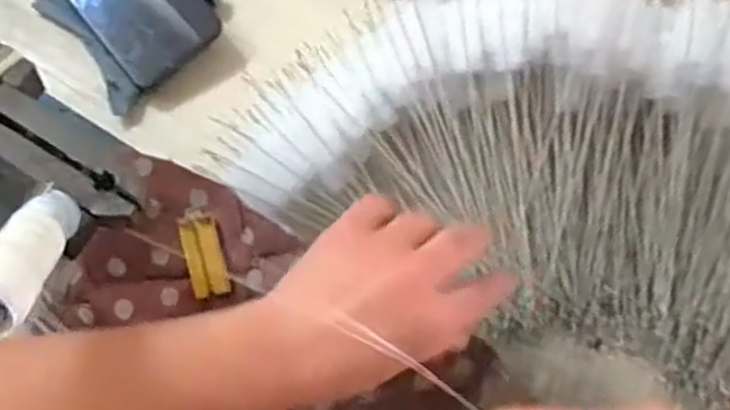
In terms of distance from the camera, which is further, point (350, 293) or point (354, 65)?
point (354, 65)

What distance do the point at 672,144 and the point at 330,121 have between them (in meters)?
0.23

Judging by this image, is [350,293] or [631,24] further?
[631,24]

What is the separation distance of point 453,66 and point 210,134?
0.17 meters

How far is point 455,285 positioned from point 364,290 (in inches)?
1.86

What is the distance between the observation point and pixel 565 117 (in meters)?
0.53

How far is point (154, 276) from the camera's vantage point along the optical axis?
453 mm

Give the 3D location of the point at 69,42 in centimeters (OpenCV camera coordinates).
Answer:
(-22.0, -12.3, 55.0)

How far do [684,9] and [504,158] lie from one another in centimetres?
14.1

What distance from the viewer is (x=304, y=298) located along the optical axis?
0.37 meters

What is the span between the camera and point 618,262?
0.55 metres

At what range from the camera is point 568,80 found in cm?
52.4

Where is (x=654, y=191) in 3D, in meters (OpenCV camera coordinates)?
(0.184, -0.007, 0.556)

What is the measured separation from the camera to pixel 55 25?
1.832 ft

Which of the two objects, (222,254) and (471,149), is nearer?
(222,254)

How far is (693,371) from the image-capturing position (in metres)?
0.55

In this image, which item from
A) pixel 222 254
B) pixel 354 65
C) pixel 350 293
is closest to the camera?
pixel 350 293

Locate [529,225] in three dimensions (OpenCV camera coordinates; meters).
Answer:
(0.103, 0.014, 0.532)

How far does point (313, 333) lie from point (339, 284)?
0.03m

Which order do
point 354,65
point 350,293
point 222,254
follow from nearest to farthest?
1. point 350,293
2. point 222,254
3. point 354,65

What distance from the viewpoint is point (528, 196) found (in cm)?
53.1

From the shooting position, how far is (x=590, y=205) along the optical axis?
54.8cm

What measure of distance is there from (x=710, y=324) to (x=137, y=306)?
0.37 meters
